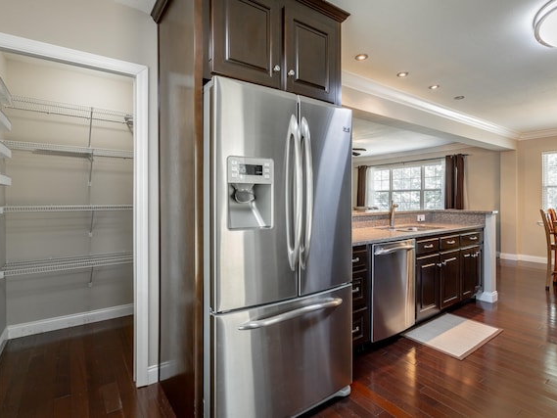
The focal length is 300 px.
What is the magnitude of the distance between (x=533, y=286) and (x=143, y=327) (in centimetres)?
511

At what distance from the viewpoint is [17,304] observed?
2774 mm

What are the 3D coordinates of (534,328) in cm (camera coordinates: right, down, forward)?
(251, 117, 294)

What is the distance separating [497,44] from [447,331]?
8.43 feet

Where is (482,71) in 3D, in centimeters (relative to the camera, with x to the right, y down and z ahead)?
(203, -137, 301)

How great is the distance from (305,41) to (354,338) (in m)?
2.13

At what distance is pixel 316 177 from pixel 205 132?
0.66 m

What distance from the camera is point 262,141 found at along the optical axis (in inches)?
60.1

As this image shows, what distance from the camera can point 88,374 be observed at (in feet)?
7.26

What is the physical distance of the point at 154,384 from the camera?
2.11 metres

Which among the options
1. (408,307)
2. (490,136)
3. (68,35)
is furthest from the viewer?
(490,136)

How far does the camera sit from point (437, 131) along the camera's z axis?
4.22 m

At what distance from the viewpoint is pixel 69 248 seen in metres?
3.03

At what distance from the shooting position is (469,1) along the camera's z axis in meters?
1.95

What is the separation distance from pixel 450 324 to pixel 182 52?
3.35m

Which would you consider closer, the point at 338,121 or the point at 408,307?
the point at 338,121

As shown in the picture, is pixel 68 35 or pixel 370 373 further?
pixel 370 373

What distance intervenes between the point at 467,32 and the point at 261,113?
1.92 m

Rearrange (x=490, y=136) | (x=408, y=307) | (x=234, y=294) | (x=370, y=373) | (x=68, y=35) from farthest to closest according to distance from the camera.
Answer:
(x=490, y=136) → (x=408, y=307) → (x=370, y=373) → (x=68, y=35) → (x=234, y=294)

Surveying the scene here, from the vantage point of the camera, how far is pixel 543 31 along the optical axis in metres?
2.12

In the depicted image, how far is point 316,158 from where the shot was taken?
5.66ft

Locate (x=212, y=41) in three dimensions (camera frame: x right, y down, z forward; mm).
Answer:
(-322, -822, 1483)

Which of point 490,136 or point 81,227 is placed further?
point 490,136
